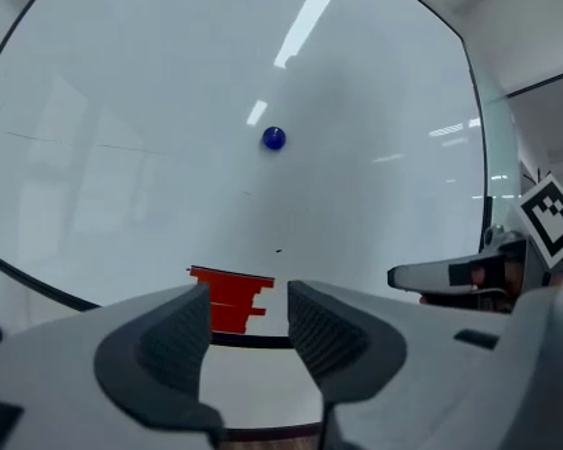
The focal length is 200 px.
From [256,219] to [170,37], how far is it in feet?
0.954

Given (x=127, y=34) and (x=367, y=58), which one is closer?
(x=127, y=34)

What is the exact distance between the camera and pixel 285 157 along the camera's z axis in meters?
0.252

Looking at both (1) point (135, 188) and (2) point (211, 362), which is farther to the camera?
(2) point (211, 362)

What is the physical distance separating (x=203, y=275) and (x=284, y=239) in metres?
0.112

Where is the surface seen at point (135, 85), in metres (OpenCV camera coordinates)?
(-0.188, -0.177, 0.175)

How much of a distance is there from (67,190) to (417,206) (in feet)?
1.807

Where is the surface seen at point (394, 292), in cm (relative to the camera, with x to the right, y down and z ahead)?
(20.6, 12.6, 35.0)

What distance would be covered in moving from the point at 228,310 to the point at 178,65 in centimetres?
33.8

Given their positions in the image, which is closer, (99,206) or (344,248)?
(99,206)

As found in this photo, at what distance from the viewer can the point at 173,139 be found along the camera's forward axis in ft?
0.670

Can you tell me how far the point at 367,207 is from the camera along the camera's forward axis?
303 mm

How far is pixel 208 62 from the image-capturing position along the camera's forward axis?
20.1 cm

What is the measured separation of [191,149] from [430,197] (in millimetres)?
428

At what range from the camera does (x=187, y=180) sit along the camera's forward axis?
8.55 inches

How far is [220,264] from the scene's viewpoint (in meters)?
0.243

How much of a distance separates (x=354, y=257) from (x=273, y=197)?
0.515 feet

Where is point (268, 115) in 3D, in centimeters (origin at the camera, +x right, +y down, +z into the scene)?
(-1.4, -14.4, 23.7)

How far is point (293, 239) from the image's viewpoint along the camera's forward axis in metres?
0.269

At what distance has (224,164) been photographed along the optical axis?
228mm

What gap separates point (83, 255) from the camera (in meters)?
0.186
